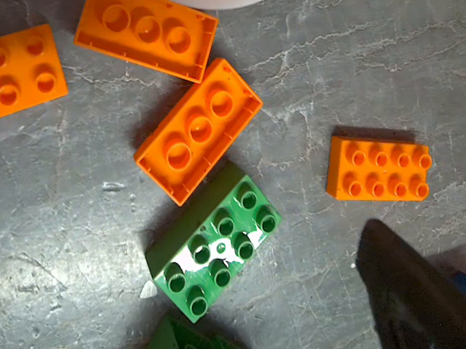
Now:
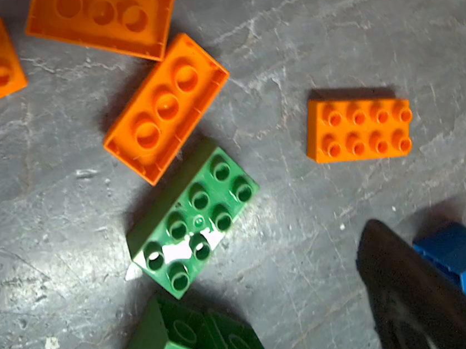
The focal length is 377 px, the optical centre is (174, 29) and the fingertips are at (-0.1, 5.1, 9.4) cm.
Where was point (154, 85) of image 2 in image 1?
[190, 106]
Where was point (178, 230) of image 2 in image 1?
[201, 254]
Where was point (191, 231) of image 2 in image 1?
[213, 256]
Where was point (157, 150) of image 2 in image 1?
[185, 171]
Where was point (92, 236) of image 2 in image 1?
[112, 250]
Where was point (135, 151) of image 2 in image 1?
[165, 170]
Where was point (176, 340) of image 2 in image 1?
out of view
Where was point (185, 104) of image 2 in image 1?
[217, 128]
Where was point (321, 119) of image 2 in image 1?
[344, 156]
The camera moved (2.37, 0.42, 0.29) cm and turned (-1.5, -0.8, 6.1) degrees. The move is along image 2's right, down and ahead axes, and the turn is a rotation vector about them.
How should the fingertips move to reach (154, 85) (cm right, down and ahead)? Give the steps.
In image 1: (190, 106)
Lens distortion: small
Corrected for the turn = (190, 106) rotated by (1.5, 0.8, -6.1) degrees = (203, 93)
Parallax in x = 203 - 154 = 49 px
Pixels from centre = 203 - 174 = 29 px
Depth = (focal length * move right - pixels from centre * move ahead) / parallax = (377 * 2.37 - 29 * 0.29) / 49 = (893.49 - 8.41) / 49 = 885.08 / 49 = 18.1 cm
Right of the camera: about -0.9 cm
Down from the camera: about 2.5 cm
Offset = (right, down, depth) - fingertips = (-0.9, 2.5, 18.1) - (-0.1, 5.1, 9.4) = (-0.8, -2.6, 8.7) cm
Would closing now pinch that exact spot? no
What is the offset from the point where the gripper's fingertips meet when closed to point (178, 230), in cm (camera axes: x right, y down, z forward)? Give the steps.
In image 1: (201, 254)
Lens distortion: small
Corrected for the turn = (201, 254) rotated by (1.5, 0.8, -6.1) degrees = (229, 237)
Parallax in x = 229 - 178 = 51 px
Pixels from centre = 229 - 174 = 55 px
Depth = (focal length * move right - pixels from centre * move ahead) / parallax = (377 * 2.37 - 55 * 0.29) / 51 = (893.49 - 15.95) / 51 = 877.54 / 51 = 17.2 cm
Right of the camera: about 0.2 cm
Down from the camera: about 8.6 cm
Offset = (right, down, depth) - fingertips = (0.2, 8.6, 17.2) - (-0.1, 5.1, 9.4) = (0.3, 3.5, 7.8) cm
Would closing now pinch that exact spot? no
